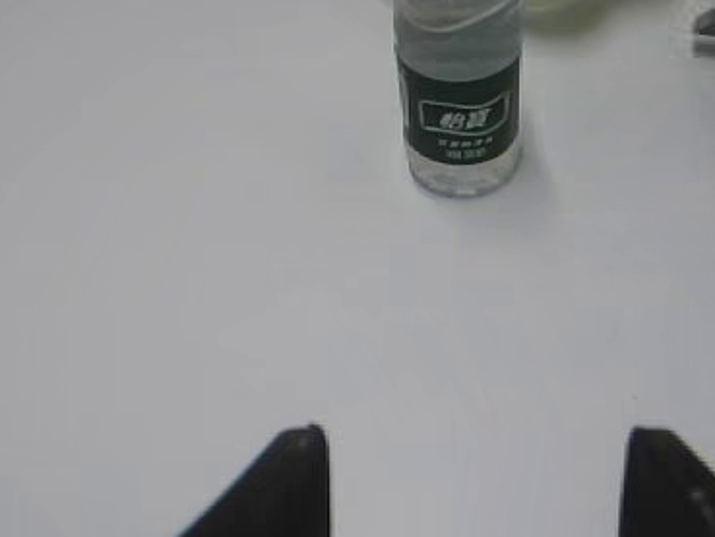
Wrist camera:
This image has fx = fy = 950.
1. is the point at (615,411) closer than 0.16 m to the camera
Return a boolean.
False
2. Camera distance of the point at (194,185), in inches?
19.9 in.
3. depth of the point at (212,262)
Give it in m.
0.470 m.
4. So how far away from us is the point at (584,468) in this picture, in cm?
37.4 cm.
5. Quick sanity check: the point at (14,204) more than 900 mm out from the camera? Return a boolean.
False
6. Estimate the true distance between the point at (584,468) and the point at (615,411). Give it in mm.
30 mm.
